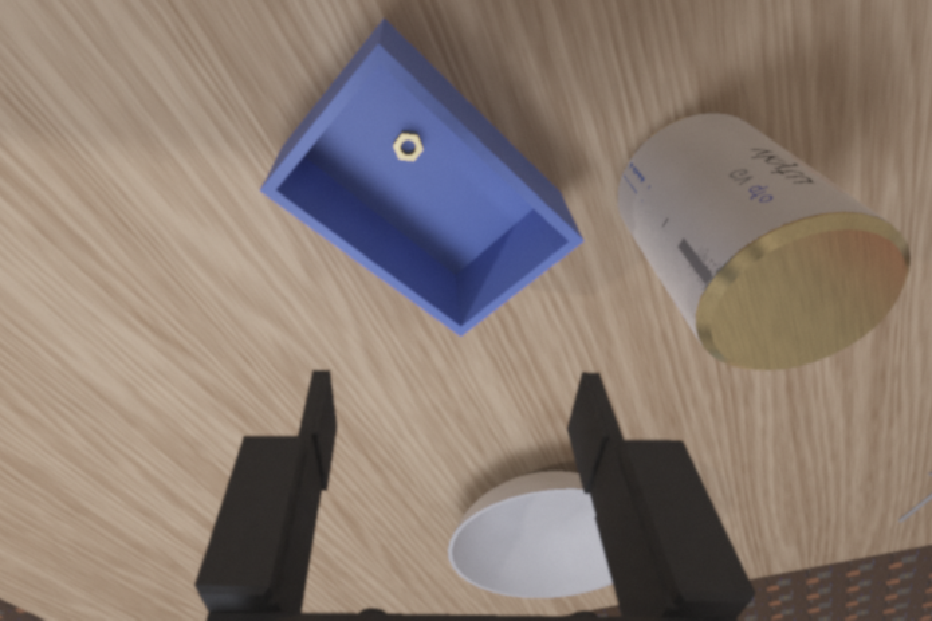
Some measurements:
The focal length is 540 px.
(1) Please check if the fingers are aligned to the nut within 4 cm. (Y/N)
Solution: Y
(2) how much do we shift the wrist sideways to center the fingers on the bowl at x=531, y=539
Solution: 9.6 cm to the right
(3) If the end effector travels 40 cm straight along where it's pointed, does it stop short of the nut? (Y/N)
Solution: N
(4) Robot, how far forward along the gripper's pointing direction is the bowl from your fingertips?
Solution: ~16.0 cm
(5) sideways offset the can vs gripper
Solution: 10.8 cm to the right
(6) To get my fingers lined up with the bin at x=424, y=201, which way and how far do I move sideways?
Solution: 0.7 cm to the left
